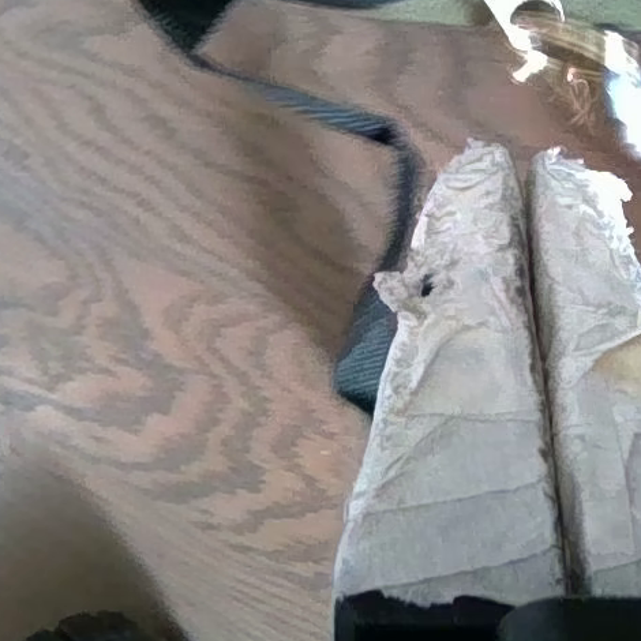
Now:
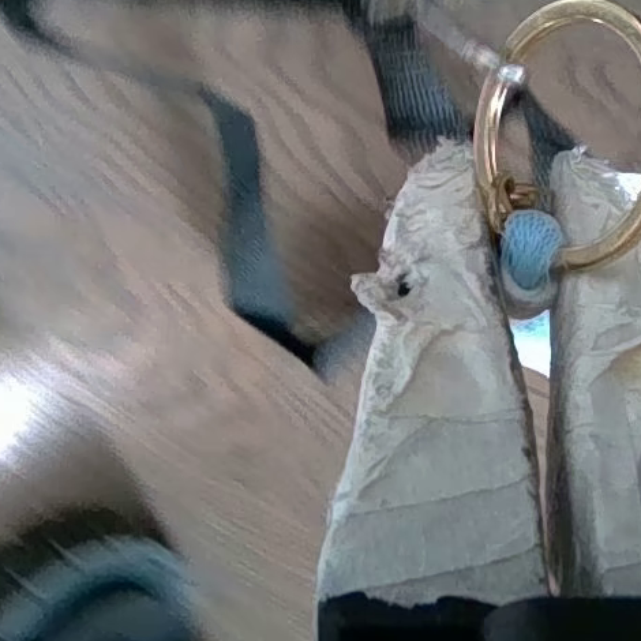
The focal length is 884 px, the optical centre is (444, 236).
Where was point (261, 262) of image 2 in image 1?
[350, 326]
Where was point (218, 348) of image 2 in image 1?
[278, 426]
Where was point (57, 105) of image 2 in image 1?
[74, 135]
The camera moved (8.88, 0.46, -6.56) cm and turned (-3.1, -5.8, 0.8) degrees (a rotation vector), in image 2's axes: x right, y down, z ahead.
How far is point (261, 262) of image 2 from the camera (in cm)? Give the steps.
Match in image 1: (350, 326)
Lens distortion: small
With the camera's turn undone = (350, 326) rotated by (3.1, 5.8, -0.8) degrees = (441, 278)
Shift in x = 441 − 261 = 180 px
Pixels from centre = 441 − 444 = -3 px
Depth = (focal length × move right − pixels from centre × move ahead) / shift = (884 × 8.88 − (-3) × (-6.56)) / 180 = (7849.92 − 19.68) / 180 = 7830.24 / 180 = 43.5 cm
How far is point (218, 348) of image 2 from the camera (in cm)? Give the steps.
Match in image 1: (278, 426)
Lens distortion: small
With the camera's turn undone = (278, 426) rotated by (3.1, 5.8, -0.8) degrees = (373, 376)
Shift in x = 373 − 218 = 155 px
Pixels from centre = 373 − 444 = -71 px
Depth = (focal length × move right − pixels from centre × move ahead) / shift = (884 × 8.88 − (-71) × (-6.56)) / 155 = (7849.92 − 465.76) / 155 = 7384.16 / 155 = 47.6 cm
